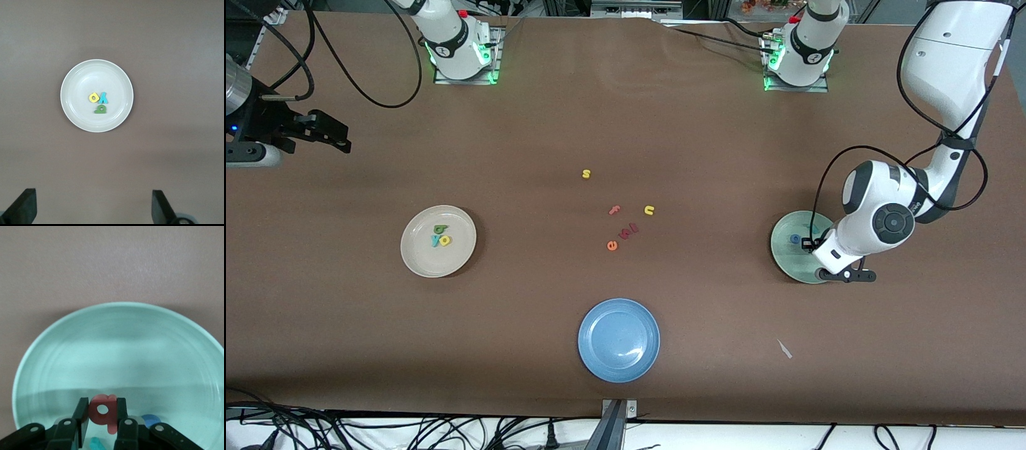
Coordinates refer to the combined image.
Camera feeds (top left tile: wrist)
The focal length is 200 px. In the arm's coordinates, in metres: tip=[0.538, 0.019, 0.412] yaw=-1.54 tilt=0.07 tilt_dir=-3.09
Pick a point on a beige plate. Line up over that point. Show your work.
Beige plate: pixel (80, 83)
Going straight down, the gripper lands at: (103, 117)
Gap right in the image ≈ -0.062 m
Gap up in the image ≈ 0.097 m
Image right, in the arm's axes = (cos(yaw), sin(yaw)) = (cos(-1.54), sin(-1.54)) = (0.031, -1.000)
Image up, in the arm's axes = (-sin(yaw), cos(yaw)) = (1.000, 0.031)
Move = gap right × image right + gap up × image up = -0.062 × (0.031, -1.000) + 0.097 × (1.000, 0.031) = (0.095, 0.065) m
Target = tip + move = (0.538, 0.019) + (0.095, 0.065) = (0.633, 0.084) m
Distance to move = √(0.095² + 0.065²) = 0.115 m
Lined up before moving (within 0.02 m)? 0.115 ≥ 0.02, so no
